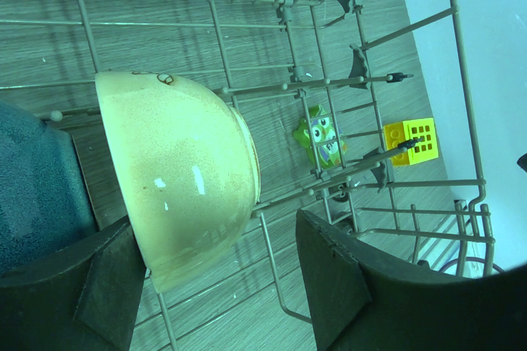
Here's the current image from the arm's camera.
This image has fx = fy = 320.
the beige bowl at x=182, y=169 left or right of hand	left
